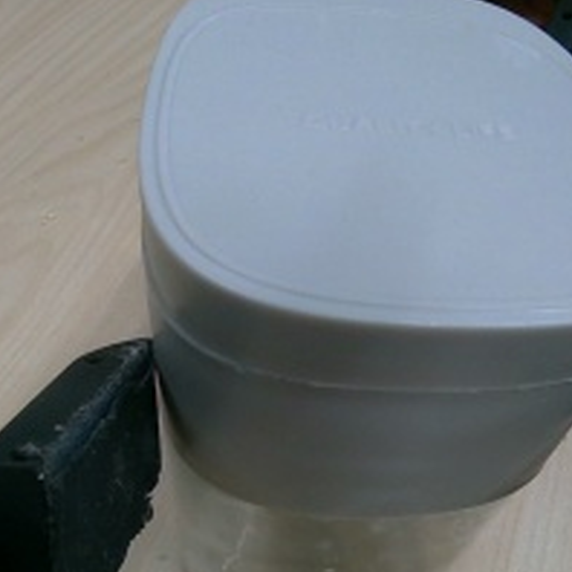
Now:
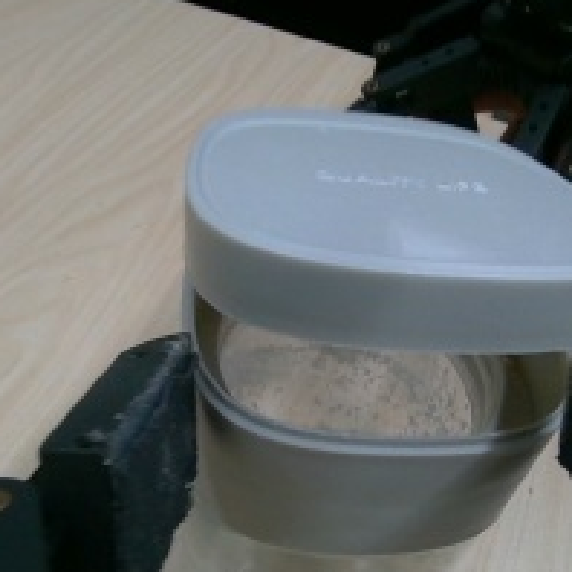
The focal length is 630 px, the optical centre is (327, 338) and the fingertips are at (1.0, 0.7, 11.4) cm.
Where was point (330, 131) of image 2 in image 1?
[328, 18]
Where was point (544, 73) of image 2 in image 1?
out of view
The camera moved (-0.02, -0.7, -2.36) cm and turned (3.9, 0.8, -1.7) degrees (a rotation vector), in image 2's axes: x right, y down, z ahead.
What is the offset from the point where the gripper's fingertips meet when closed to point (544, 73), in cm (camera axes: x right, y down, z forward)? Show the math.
Same point in image 1: out of view, so can't triangulate
Depth ≈ 23.0 cm
Right of the camera = (x - centre x) · depth / focal length = (544 - 327) · 23.0 / 630 = 7.9 cm
Down from the camera = (y - centre y) · depth / focal length = (73 - 338) · 23.0 / 630 = -9.7 cm
Offset = (right, down, depth) - fingertips = (7.9, -9.7, 23.0) - (1.0, 0.7, 11.4) = (6.9, -10.4, 11.6) cm
Between the fingers? no
